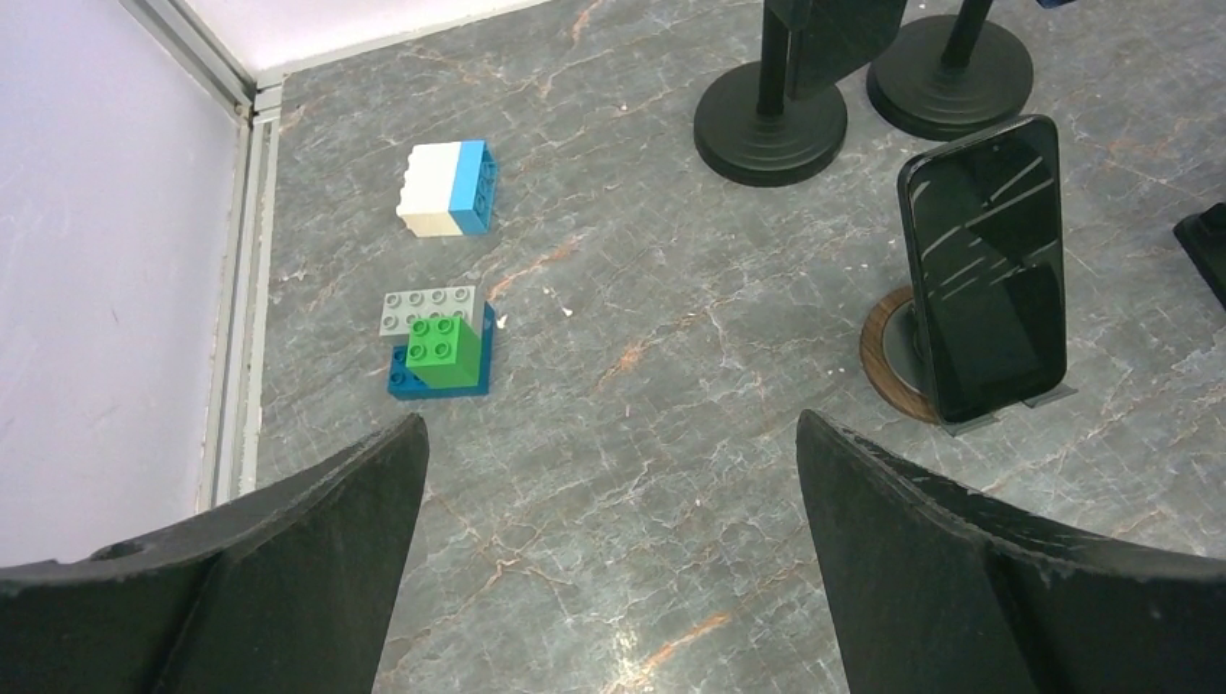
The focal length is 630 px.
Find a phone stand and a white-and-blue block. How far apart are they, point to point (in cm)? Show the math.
Phone stand: at (952, 78), depth ≈ 44.5 cm
White-and-blue block: at (444, 208), depth ≈ 45.1 cm
Difference in the image plane ≈ 37.6 cm
Depth difference = 45.1 - 44.5 = 0.6 cm
Straight-line distance = sqrt(difference in the image plane^2 + depth difference^2) = sqrt(37.6^2 + 0.6^2) = 37.6 cm
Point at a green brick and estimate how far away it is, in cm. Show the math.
Position in the image: (444, 343)
Opposite edges: (406, 352), (480, 352)
Size in pixels = 480 - 406 = 74 px
Actual size ≈ 4.6 cm
Distance from the camera = focal length * actual size / size in pixels = 630 * 4.6 / 74 = 39.2 cm
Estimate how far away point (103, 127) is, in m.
0.460
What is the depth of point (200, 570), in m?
0.067
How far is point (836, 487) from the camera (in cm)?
12.1
